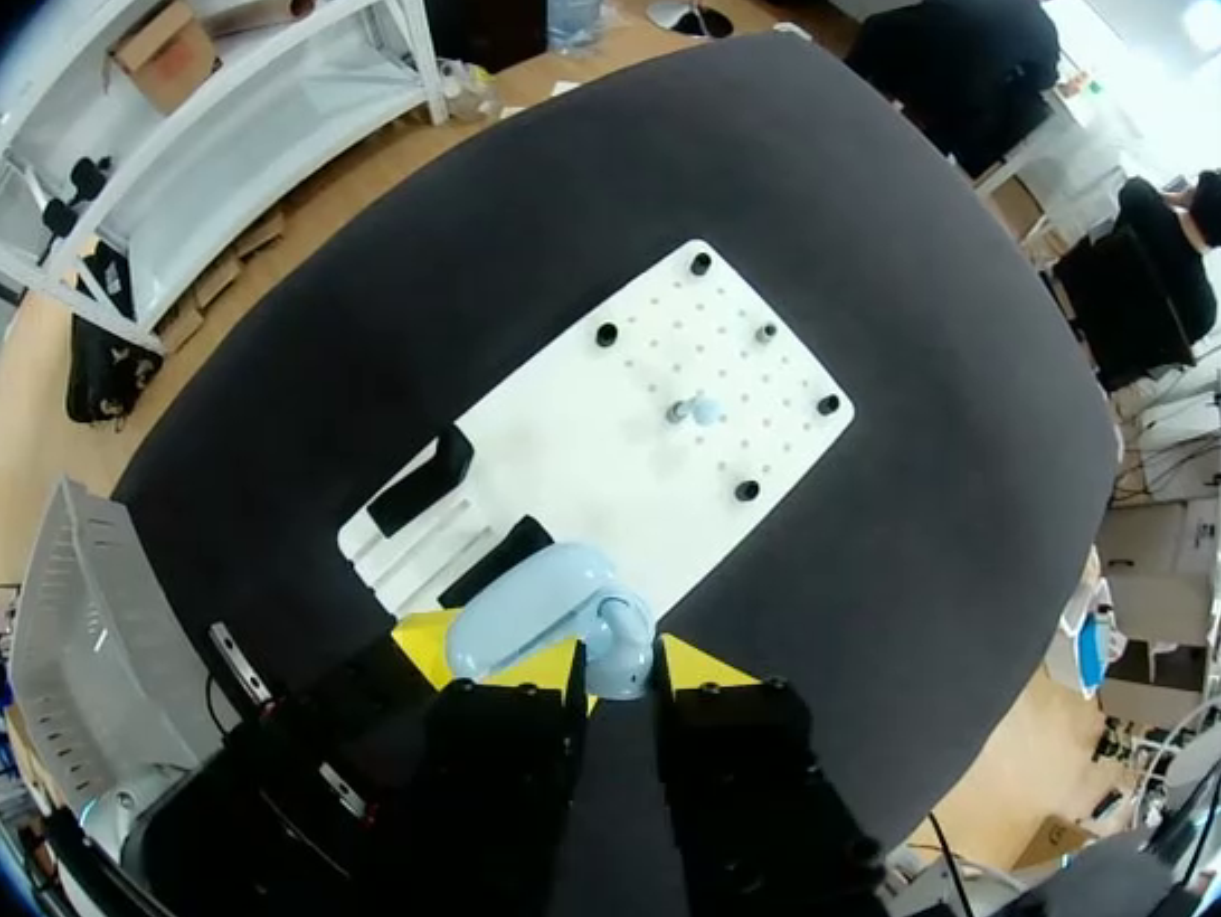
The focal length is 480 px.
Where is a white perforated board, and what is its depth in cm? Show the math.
Location: (580, 448)
Edge pixels: (509, 378), (692, 587)
Span in the image = sqrt((692 - 509)**2 + (587 - 378)**2) = 278 px
True span ~ 15.8 cm
Depth = focal length * true span / span in the image = 480 * 15.8 / 278 = 27.3 cm
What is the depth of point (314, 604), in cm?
23.1
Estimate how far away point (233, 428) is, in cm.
23.4
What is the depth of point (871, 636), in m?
0.280
